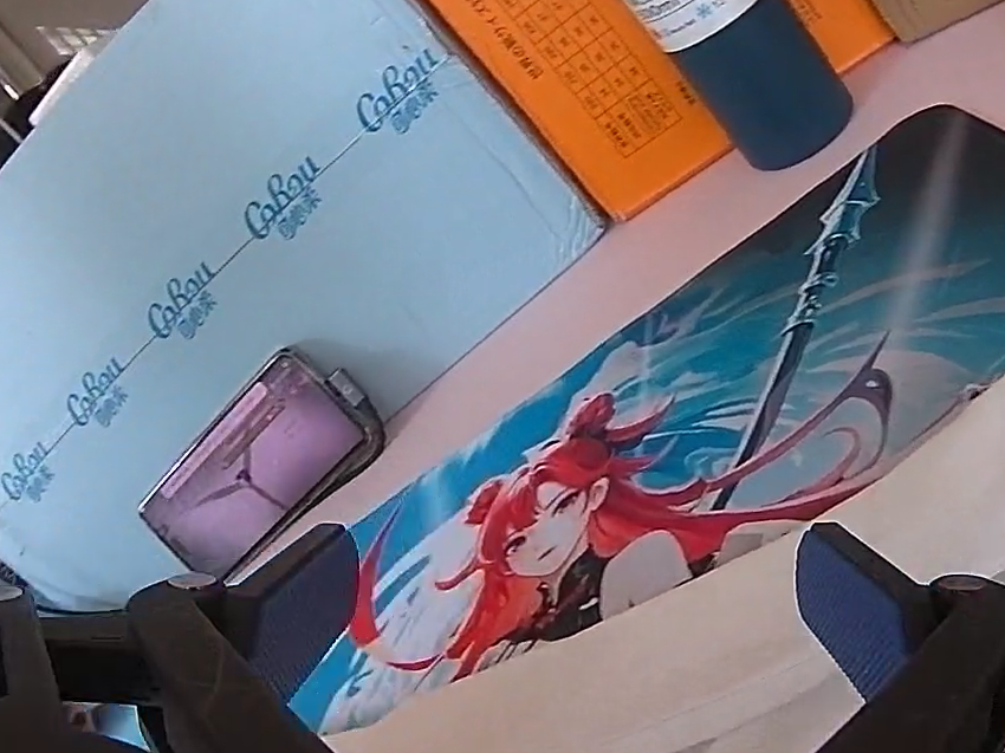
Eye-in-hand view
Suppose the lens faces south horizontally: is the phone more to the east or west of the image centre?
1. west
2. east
2.
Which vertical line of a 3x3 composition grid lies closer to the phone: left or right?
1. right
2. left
2.
